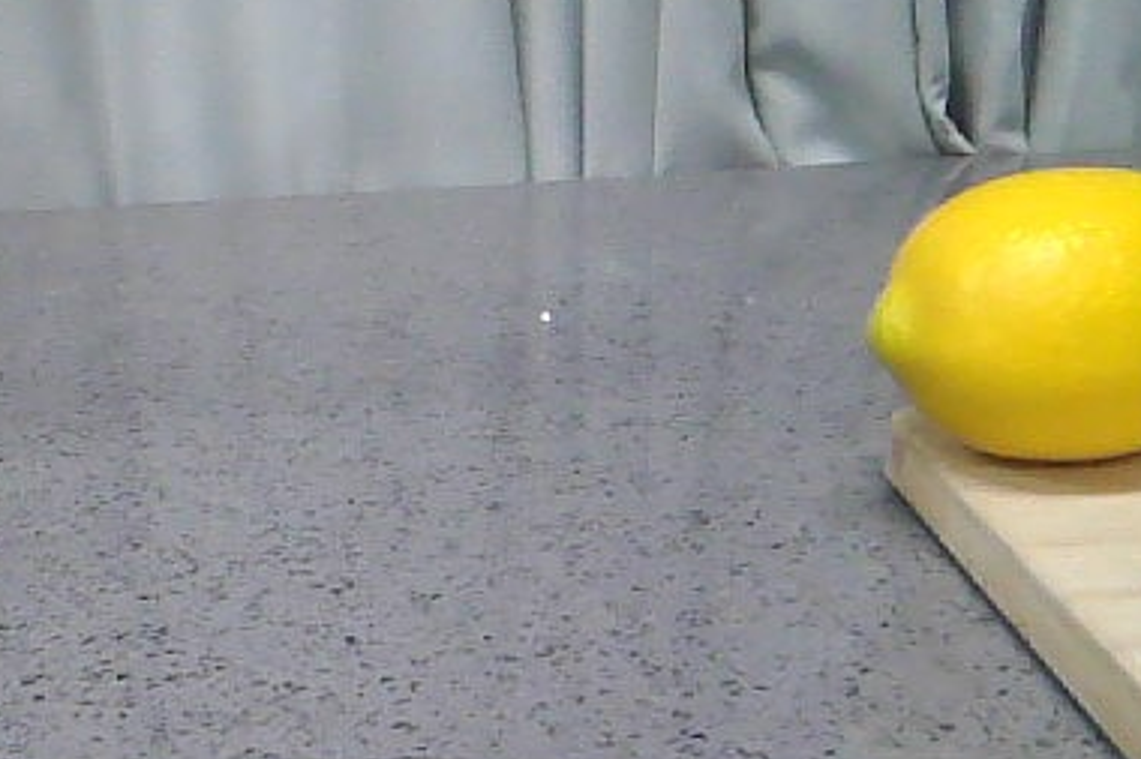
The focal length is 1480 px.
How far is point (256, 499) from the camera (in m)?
0.39
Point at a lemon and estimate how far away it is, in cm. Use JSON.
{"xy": [1073, 313], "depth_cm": 30.4}
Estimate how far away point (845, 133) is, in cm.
70.2
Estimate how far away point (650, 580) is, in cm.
33.8
